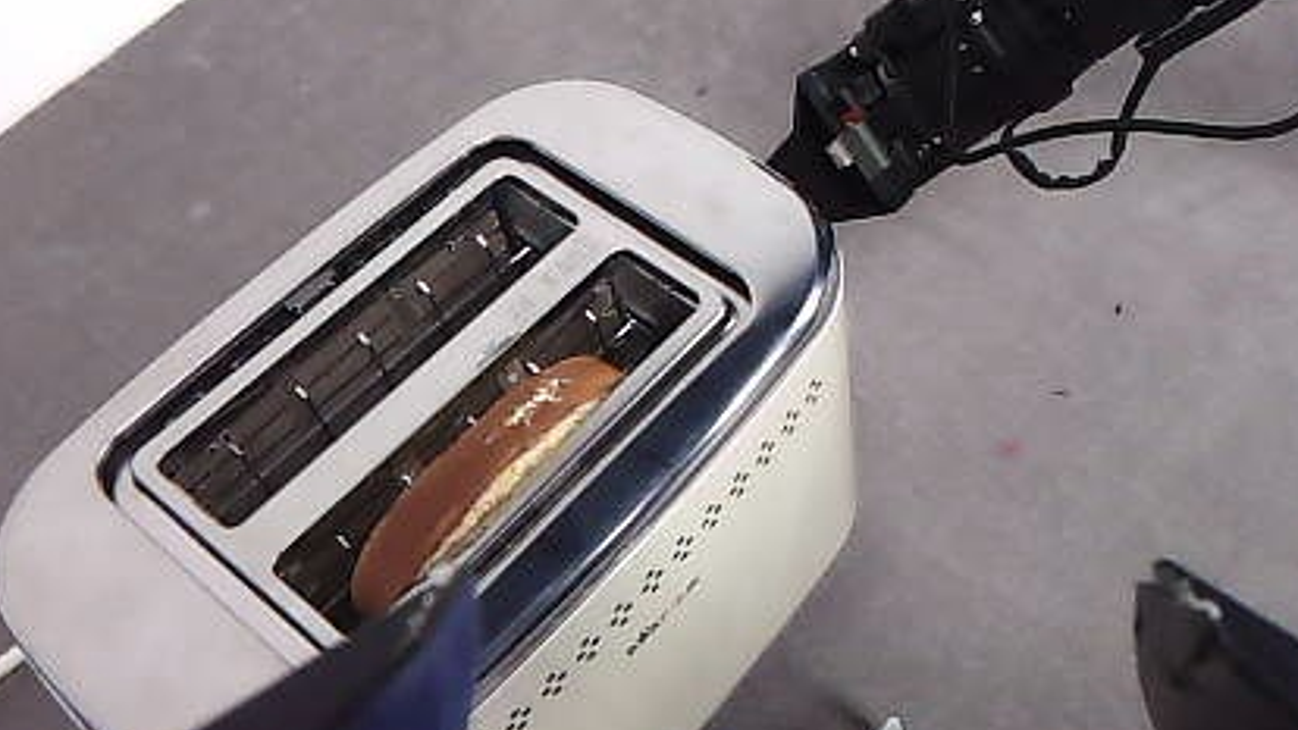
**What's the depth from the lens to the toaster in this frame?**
Around 39.3 centimeters.

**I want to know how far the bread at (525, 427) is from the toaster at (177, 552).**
9.9 centimeters or so.

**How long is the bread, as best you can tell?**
I'd say 9.8 centimeters.

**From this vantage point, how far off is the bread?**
Its depth is about 41.3 centimeters.

